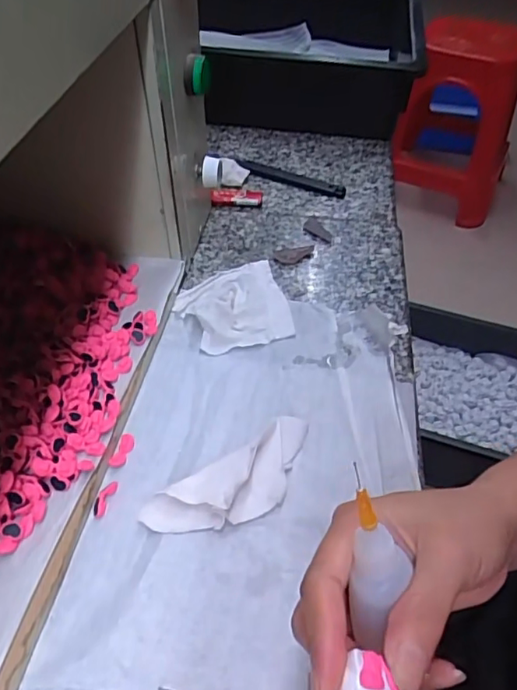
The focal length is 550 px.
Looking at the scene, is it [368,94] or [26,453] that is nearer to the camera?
[26,453]

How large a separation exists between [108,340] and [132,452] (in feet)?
0.281

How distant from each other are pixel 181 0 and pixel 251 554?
37.4cm

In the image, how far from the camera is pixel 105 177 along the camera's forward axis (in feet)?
1.413

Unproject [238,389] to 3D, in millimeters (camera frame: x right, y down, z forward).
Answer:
(-14, 32, 399)

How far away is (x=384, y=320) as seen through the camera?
17.03 inches

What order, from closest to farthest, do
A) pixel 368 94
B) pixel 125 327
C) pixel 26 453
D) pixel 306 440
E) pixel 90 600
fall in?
pixel 90 600
pixel 26 453
pixel 306 440
pixel 125 327
pixel 368 94

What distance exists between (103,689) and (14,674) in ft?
0.143

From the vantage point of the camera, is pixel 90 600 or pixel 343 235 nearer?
pixel 90 600

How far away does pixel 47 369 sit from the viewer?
0.375m

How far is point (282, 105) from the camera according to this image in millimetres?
674

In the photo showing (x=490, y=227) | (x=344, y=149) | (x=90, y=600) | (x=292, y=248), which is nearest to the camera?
(x=90, y=600)

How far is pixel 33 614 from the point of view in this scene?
0.928 feet

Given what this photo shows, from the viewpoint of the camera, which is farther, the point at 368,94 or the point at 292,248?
the point at 368,94

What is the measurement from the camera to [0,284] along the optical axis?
41.4cm

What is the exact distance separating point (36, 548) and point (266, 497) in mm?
133

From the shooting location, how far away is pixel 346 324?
449 millimetres

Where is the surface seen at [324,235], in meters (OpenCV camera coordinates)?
(0.064, -0.106, 0.533)

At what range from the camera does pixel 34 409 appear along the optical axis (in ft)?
1.164

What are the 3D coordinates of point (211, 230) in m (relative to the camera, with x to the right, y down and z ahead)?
(-0.046, -0.111, 0.535)

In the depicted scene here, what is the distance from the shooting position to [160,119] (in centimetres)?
37.6

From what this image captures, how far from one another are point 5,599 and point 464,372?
3.899 feet

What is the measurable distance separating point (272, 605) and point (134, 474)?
118 mm
